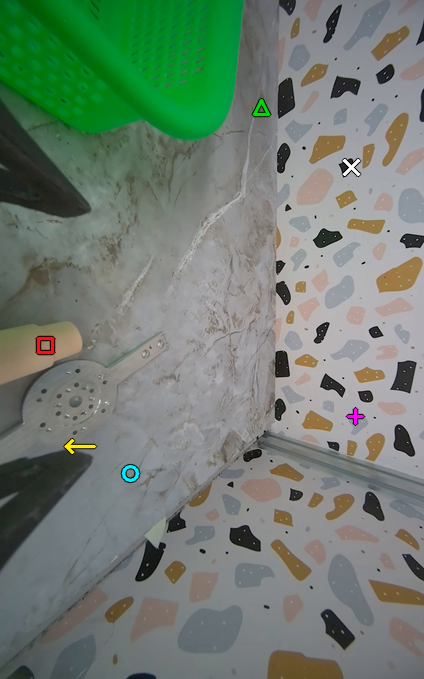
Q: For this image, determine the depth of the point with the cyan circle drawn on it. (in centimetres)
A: 24.0 cm
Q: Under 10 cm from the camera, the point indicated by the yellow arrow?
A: no
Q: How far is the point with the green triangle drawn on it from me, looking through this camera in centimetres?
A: 38.2 cm
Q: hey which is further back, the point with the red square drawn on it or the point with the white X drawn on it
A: the point with the white X drawn on it
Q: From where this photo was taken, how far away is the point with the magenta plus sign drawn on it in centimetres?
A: 43.0 cm
